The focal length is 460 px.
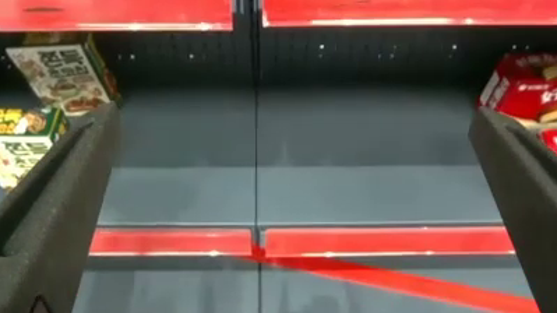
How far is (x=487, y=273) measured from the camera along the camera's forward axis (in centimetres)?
100.2

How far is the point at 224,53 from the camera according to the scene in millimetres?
753

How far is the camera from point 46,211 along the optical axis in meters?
0.087

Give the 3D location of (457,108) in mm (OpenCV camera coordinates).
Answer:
(294, -80, 773)

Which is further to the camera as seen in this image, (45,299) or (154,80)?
(154,80)

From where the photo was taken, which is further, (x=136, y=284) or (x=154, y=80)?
(x=136, y=284)

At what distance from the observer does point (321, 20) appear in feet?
1.030

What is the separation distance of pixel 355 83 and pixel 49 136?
0.482m

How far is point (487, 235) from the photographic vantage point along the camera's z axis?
2.225ft

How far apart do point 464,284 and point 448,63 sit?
1.564 feet

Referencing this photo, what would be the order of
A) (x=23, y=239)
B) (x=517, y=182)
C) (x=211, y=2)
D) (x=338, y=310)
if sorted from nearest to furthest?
1. (x=23, y=239)
2. (x=517, y=182)
3. (x=211, y=2)
4. (x=338, y=310)

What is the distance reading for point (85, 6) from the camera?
0.300m

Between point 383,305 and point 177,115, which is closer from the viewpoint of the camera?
point 177,115

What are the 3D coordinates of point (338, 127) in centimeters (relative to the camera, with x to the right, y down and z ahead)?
(9.7, -4.7, 74.6)

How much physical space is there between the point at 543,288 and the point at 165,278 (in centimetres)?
97.5

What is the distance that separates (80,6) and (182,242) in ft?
1.385

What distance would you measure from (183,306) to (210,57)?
52.2 centimetres

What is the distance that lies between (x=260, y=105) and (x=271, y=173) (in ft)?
0.417

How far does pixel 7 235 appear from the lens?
3.26 inches

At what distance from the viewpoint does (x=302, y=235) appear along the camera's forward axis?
2.186ft

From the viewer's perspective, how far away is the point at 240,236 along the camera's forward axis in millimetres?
661

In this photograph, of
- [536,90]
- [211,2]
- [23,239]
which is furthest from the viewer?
[536,90]

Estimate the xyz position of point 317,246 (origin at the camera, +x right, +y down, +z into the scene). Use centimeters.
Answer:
(5.8, 12.8, 68.5)
